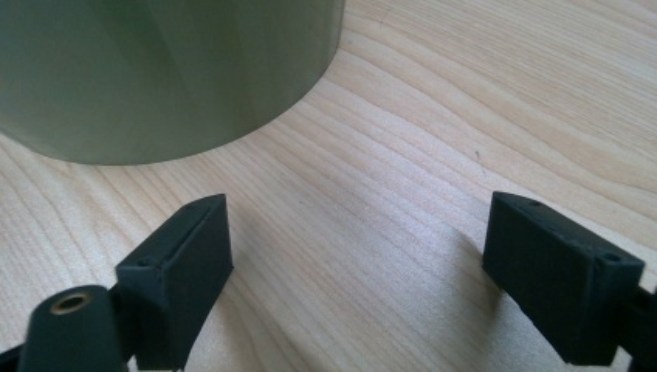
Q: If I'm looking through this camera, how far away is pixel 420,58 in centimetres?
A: 14.7 centimeters.
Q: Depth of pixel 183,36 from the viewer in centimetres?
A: 7.0 centimeters.
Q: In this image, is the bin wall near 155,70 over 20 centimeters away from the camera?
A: No.
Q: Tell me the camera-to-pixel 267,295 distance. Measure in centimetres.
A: 9.8 centimeters.
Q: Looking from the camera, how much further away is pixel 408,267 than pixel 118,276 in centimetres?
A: 4.4 centimeters.
